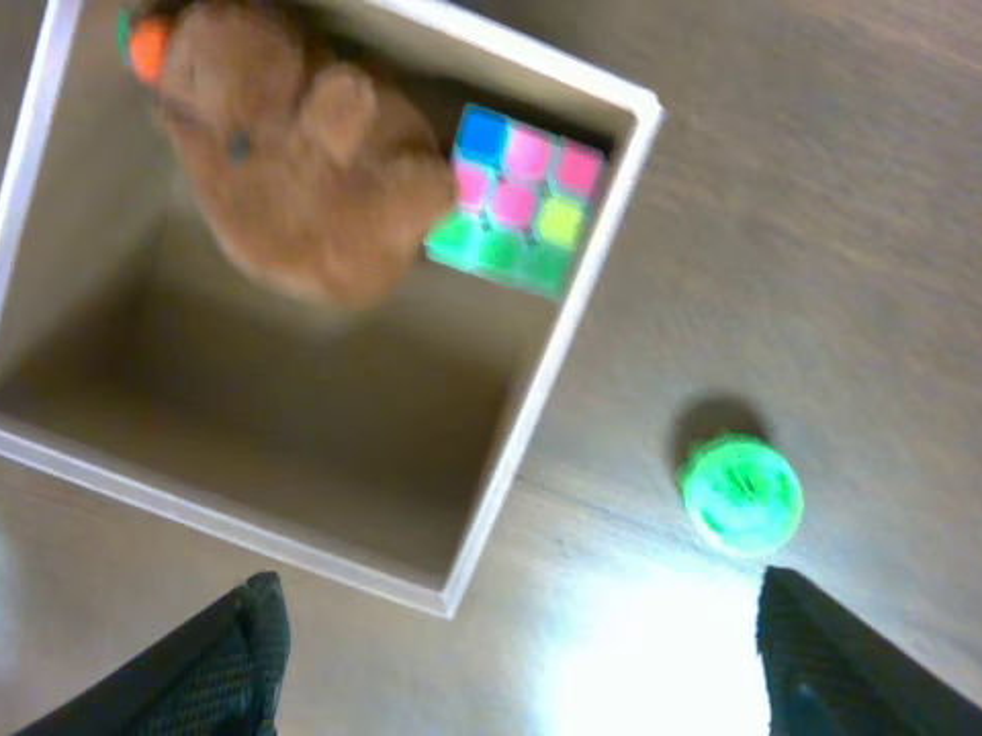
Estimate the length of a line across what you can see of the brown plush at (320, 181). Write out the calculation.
Physical size: about 10.5 cm
Opposite edges: (164, 69), (416, 250)
Size in pixels = sqrt((416 - 164)^2 + (250 - 69)^2) = 310 px
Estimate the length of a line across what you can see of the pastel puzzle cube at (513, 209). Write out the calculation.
Physical size: about 5.8 cm
Opposite edges: (491, 278), (539, 130)
Size in pixels = sqrt((539 - 491)^2 + (278 - 130)^2) = 156 px
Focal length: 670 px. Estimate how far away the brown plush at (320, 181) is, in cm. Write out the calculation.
Distance from the camera = focal length * physical size / size in pixels = 670 * 10.5 / 310 = 22.7 cm
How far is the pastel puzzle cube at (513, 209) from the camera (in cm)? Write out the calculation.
Distance from the camera = focal length * physical size / size in pixels = 670 * 5.8 / 156 = 24.9 cm
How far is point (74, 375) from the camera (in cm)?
27.9
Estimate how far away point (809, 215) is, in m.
0.313
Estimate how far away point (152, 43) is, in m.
0.226
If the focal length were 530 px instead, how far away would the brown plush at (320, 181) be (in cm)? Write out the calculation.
Distance from the camera = focal length * physical size / size in pixels = 530 * 10.5 / 310 = 18.0 cm
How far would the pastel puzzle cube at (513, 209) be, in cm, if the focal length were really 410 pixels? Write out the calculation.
Distance from the camera = focal length * physical size / size in pixels = 410 * 5.8 / 156 = 15.2 cm
